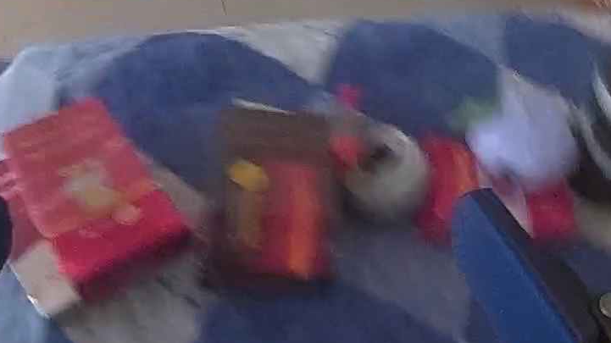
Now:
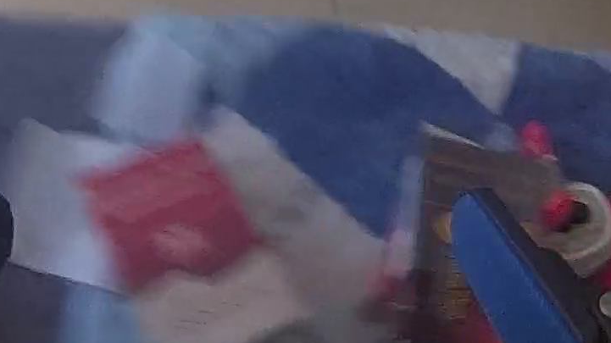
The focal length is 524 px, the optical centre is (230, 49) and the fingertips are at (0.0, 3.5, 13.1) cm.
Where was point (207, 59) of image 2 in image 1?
[63, 78]
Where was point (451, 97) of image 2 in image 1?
[272, 76]
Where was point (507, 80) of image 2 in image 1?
[327, 54]
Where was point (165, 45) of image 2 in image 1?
[31, 72]
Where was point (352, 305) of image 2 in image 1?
[194, 250]
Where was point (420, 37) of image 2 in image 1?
[249, 31]
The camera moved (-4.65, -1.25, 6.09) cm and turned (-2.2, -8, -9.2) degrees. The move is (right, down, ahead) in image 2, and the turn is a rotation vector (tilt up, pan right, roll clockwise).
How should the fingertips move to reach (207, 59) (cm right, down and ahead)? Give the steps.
Match in image 1: (63, 78)
Lens distortion: too large to triangulate
Estimated depth ≈ 25.6 cm
Right of the camera = (x − centre x) × depth ÷ focal length = (207 − 230) × 25.6 ÷ 524 = -1.1 cm
Down from the camera = (y − centre y) × depth ÷ focal length = (59 − 49) × 25.6 ÷ 524 = 0.5 cm
From the fingertips = (right, down, depth) − fingertips = (-1.1, 0.5, 25.6) − (0.0, 3.5, 13.1) = (-1.1, -3.0, 12.5) cm
Would the fingertips close on that exact spot? no
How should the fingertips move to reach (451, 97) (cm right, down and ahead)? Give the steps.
Match in image 1: (272, 76)
Lens distortion: too large to triangulate
Estimated depth ≈ 25.4 cm
Right of the camera ≈ 11.5 cm
Down from the camera ≈ 2.5 cm
From the fingertips = (right, down, depth) − fingertips = (11.5, 2.5, 25.4) − (0.0, 3.5, 13.1) = (11.5, -1.0, 12.3) cm
Would the fingertips close on that exact spot? no
